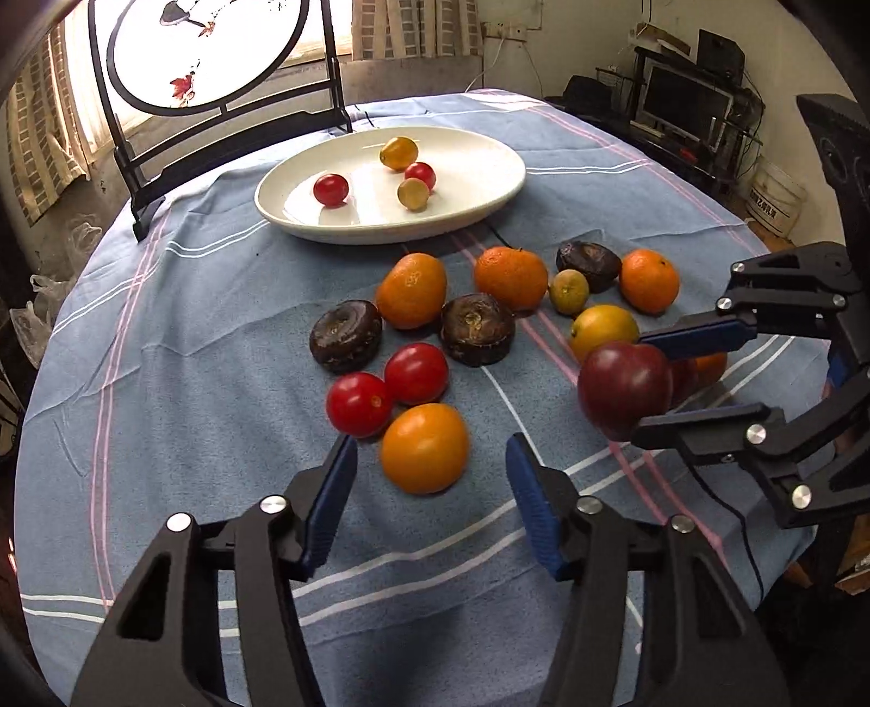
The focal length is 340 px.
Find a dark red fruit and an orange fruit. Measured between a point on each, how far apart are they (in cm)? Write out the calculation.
Dark red fruit: at (623, 381), depth ~ 10.5 cm
Orange fruit: at (424, 447), depth ~ 12.3 cm
Offset in the image plane ~ 7.6 cm
Depth offset = 12.3 - 10.5 = 1.8 cm
Total distance = sqrt(offset in the image plane**2 + depth offset**2) = sqrt(7.6**2 + 1.8**2) = 7.8 cm
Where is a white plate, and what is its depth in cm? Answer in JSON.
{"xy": [478, 173], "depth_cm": 30.2}
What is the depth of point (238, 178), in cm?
36.7
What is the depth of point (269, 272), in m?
0.228
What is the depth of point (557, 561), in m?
0.062
